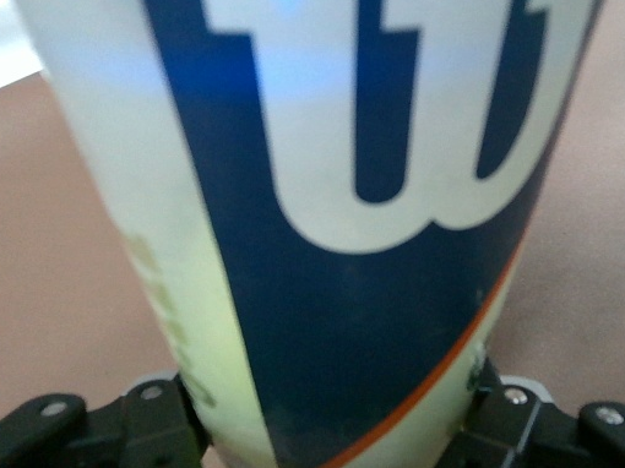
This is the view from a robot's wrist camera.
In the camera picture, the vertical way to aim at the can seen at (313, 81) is up.
